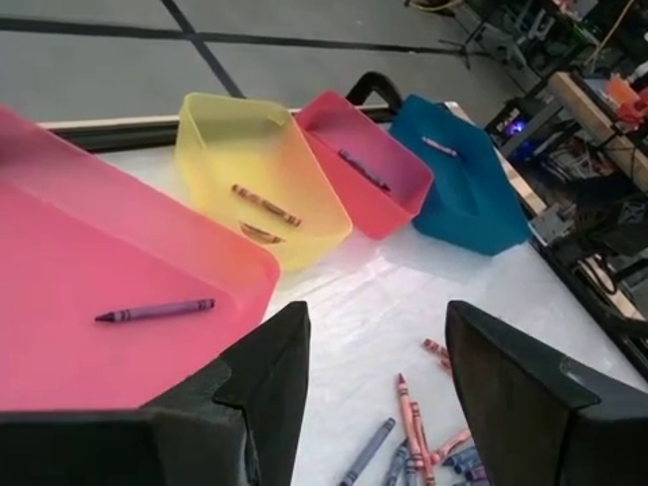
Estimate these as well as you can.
Viewed upside down, would the blue-grey crayon at pixel (382,432) look higher in the photo than the purple crayon at pixel (193,305)?
yes
To put the pink tray at pixel (46,243) dead centre, is aiming the camera a bit more to the left the correct fix?
yes
To shift a zoomed-in viewing window from the purple crayon at pixel (193,305) over to the blue-grey crayon at pixel (382,432), would the window move right or left?
right
In the camera's view, should the gripper head left or right to get from the blue-grey crayon at pixel (382,432) to the purple crayon at pixel (193,305)?
left
